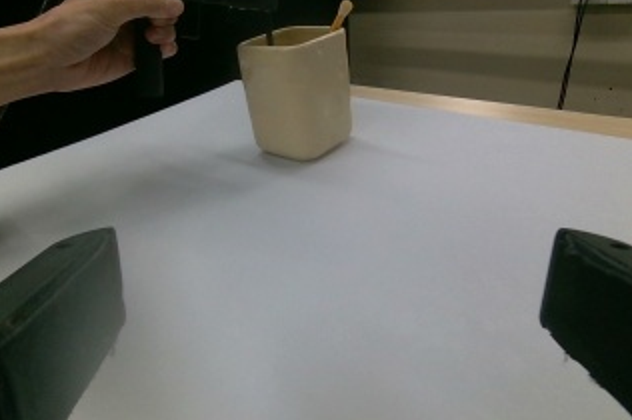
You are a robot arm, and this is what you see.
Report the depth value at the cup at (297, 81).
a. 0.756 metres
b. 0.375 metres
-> b
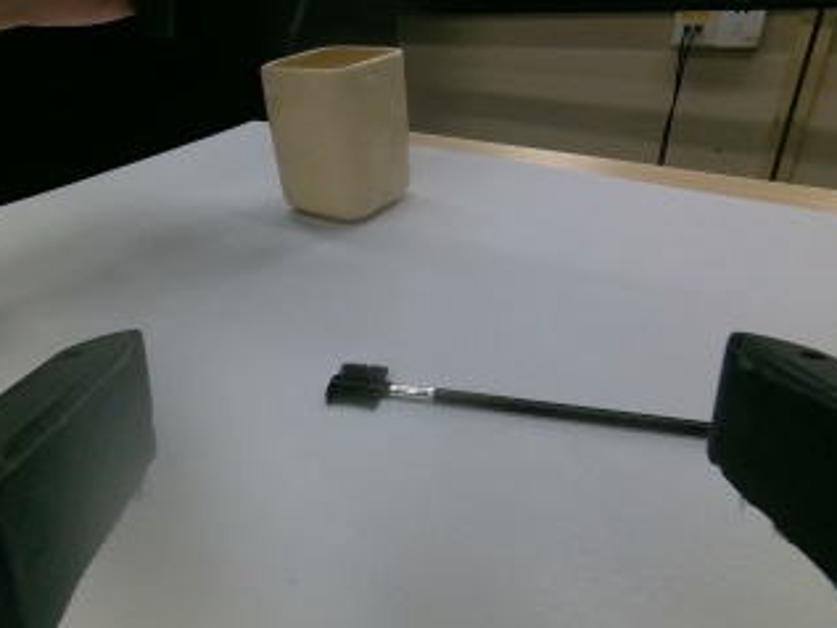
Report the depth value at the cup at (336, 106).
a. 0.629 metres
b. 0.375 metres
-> b
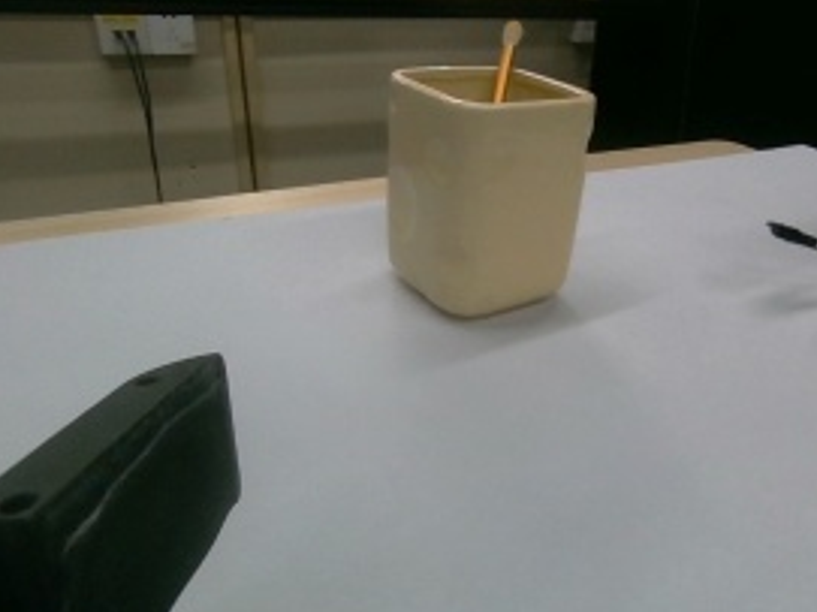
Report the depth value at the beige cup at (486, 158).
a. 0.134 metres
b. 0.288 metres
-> b
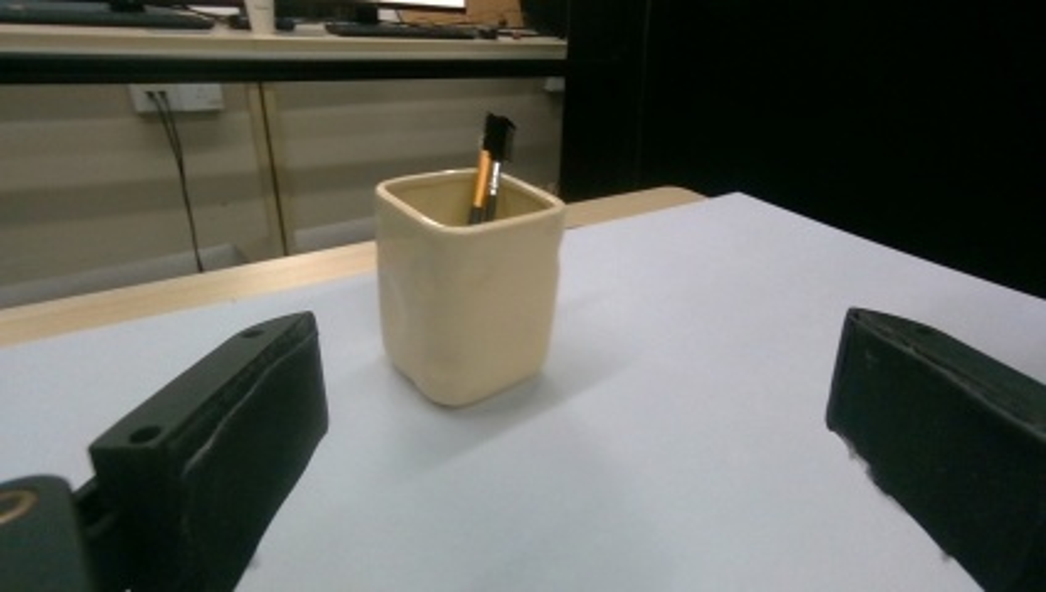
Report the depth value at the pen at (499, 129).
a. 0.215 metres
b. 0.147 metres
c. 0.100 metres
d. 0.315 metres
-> d
